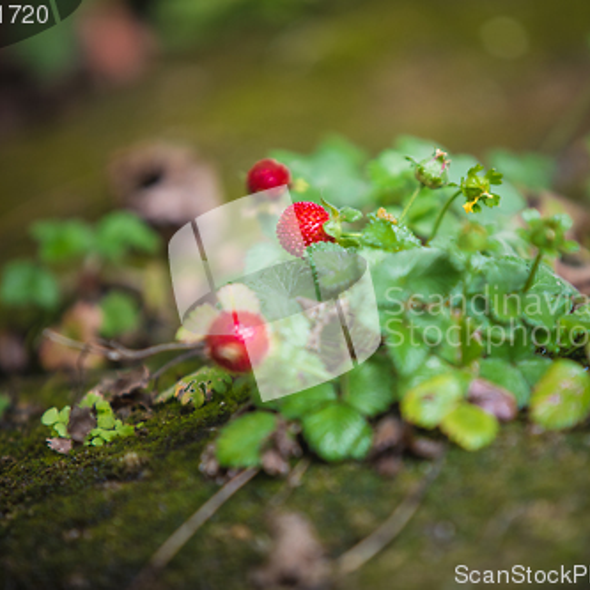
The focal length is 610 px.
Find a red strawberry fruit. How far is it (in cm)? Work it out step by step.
Position in the image: (236, 341)
Opposite edges: (209, 357), (264, 326)
Apparent span = √((264 − 209)² + (357 − 326)²) = 63 px
Actual span ≈ 1.1 cm
Depth = focal length × actual span / apparent span = 610 × 1.1 / 63 = 10.7 cm
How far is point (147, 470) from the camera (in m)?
0.107
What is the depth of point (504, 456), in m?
0.094
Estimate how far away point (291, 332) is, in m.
0.102
